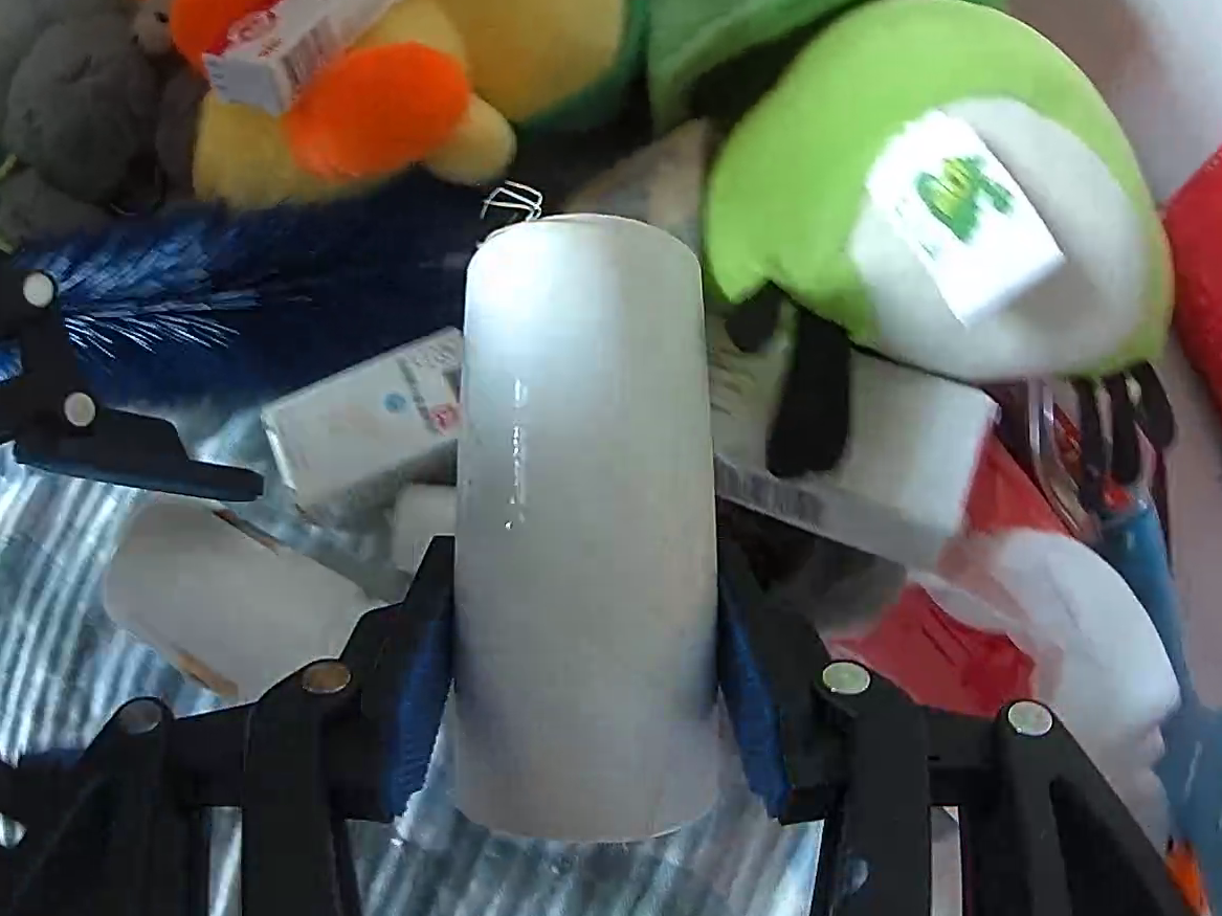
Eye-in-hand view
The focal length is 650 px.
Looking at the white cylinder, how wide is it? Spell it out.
Four centimetres.
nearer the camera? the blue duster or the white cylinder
The white cylinder.
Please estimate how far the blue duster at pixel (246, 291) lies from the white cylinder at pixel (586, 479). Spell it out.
Thirteen centimetres.
